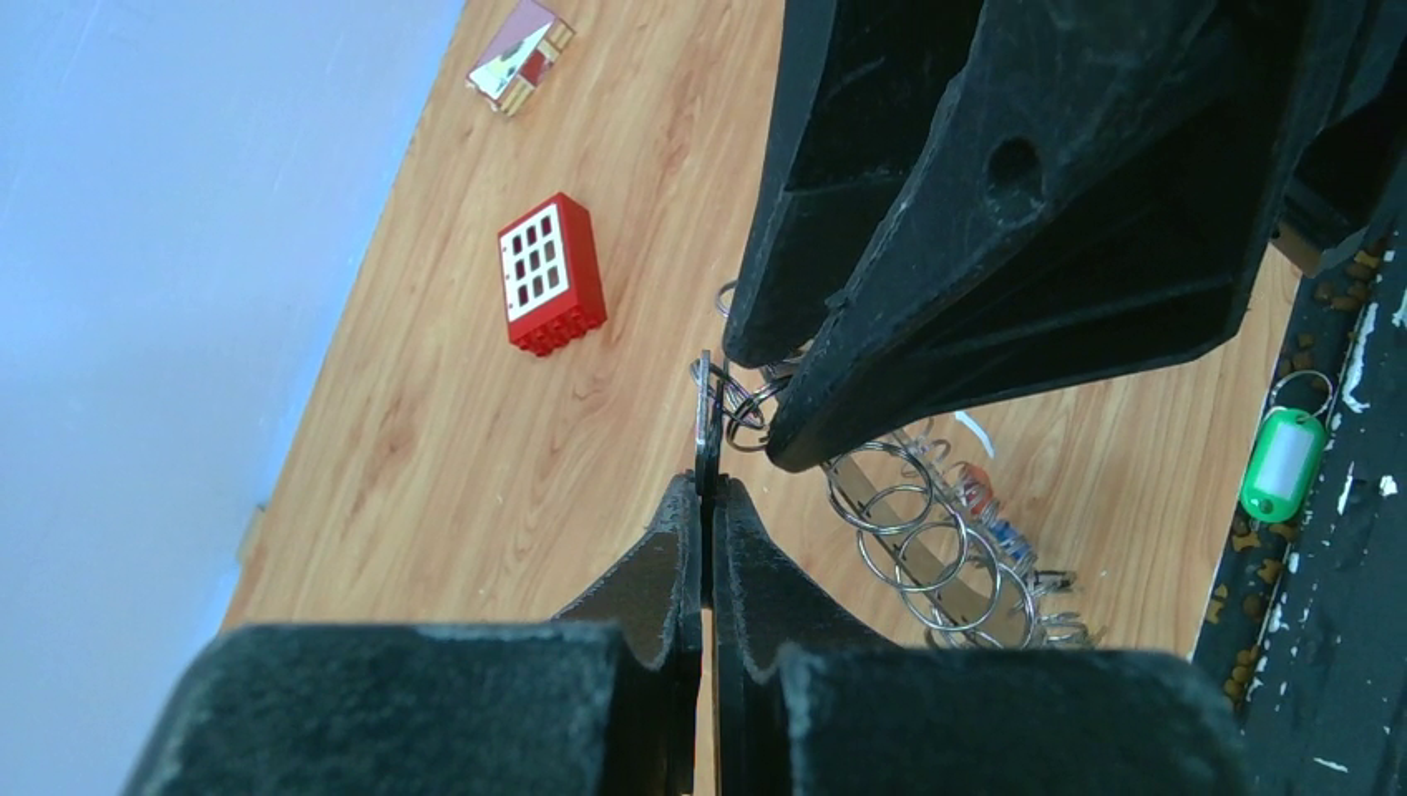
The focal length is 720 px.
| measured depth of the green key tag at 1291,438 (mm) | 291 |
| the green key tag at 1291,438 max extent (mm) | 48 |
